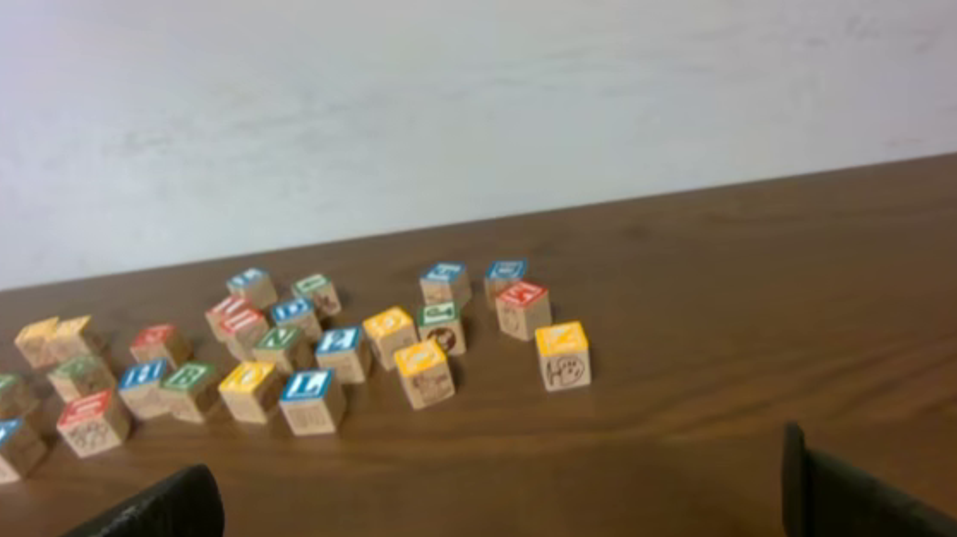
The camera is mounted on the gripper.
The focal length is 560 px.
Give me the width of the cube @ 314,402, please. 40 millimeters.
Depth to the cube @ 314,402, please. 347 millimeters.
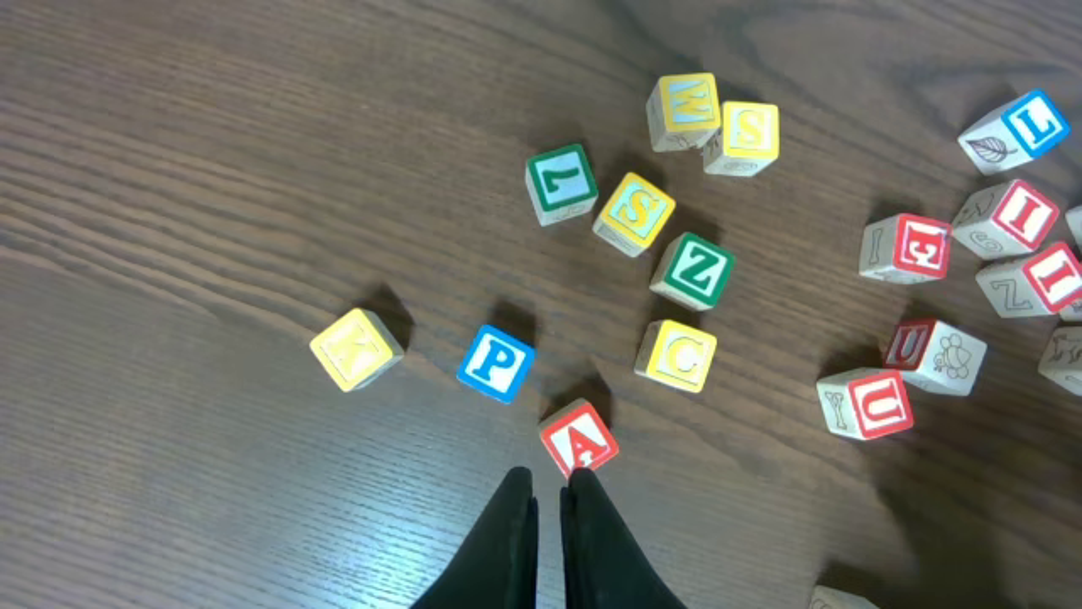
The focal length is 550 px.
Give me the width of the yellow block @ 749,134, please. 29 millimeters.
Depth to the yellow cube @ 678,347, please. 276 millimeters.
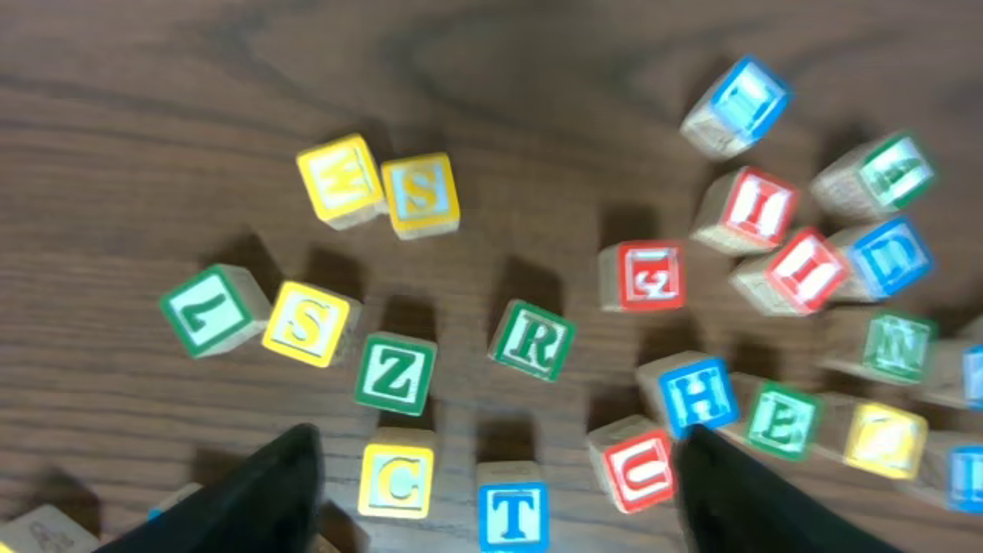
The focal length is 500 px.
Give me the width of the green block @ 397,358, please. 30 millimeters.
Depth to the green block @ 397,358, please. 215 millimeters.
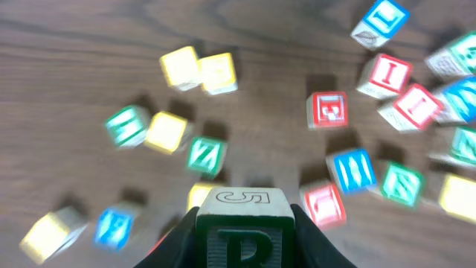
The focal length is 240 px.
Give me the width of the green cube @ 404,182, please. 33 millimeters.
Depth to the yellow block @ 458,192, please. 205 millimeters.
